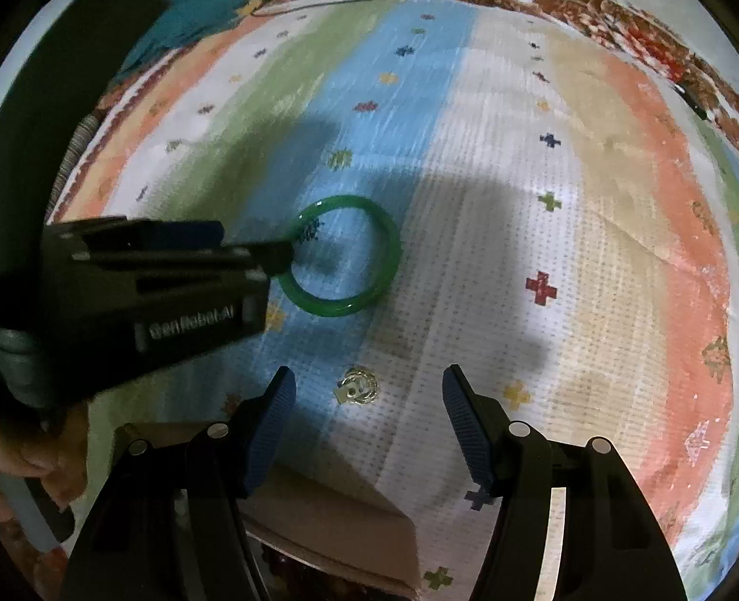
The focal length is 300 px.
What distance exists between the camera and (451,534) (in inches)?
4.43

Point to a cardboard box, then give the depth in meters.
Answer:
(336, 525), 0.094 meters

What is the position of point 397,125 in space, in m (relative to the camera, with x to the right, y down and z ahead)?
(0.020, -0.126, 0.186)

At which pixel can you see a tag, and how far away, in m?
(357, 388), 0.143 m

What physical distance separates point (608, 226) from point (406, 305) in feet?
0.474

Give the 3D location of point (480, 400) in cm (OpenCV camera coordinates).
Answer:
(3.7, 3.4, 9.0)

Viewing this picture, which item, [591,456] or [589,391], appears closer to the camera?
[591,456]

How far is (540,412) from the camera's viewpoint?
0.124 m

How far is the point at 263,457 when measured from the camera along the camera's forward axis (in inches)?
2.97

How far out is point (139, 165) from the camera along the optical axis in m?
0.224

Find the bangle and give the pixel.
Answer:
(348, 256)

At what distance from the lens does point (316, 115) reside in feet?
0.668

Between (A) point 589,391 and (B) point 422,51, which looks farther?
(B) point 422,51

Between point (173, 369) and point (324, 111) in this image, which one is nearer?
point (173, 369)

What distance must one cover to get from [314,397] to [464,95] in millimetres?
244

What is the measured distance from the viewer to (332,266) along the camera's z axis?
0.164 m

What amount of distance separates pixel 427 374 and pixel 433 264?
57mm

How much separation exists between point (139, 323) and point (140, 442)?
0.044 m

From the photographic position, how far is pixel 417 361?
0.142m

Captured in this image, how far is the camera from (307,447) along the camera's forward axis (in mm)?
140
